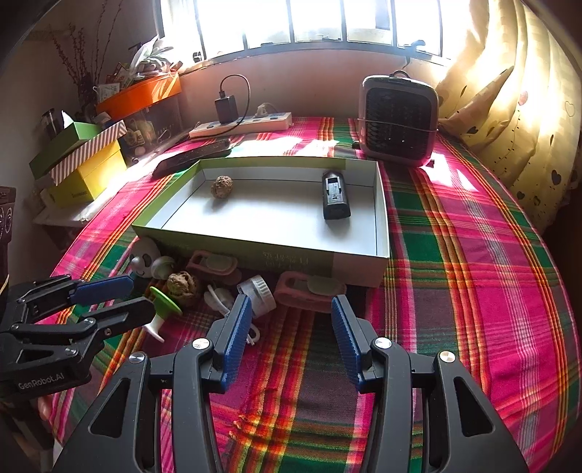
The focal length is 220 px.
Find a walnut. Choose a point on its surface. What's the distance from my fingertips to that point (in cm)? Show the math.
Where the fingertips would meet: pixel (290, 306), depth ≈ 12.9 cm
Walnut: pixel (221, 186), depth ≈ 25.1 cm
Forward = object depth - fingertip depth = 25.1 - 12.9 = 12.2 cm
Right of the fingertips ≈ -8.1 cm
Down from the fingertips ≈ -10.5 cm
Total distance = √(forward² + right² + down²) = √(12.2² + (-8.1)² + (-10.5)²) = 18.0 cm
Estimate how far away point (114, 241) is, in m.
0.242
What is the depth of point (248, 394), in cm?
11.7
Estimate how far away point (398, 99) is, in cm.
22.6
